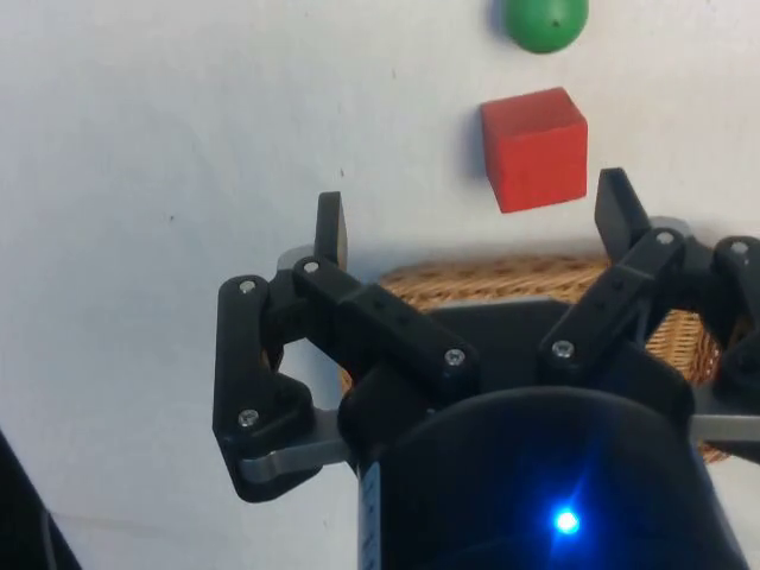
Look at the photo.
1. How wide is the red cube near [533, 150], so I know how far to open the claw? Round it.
I'd say 6 cm.
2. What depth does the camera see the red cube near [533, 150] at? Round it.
Around 40 cm.
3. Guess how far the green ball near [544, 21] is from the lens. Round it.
36 cm, roughly.
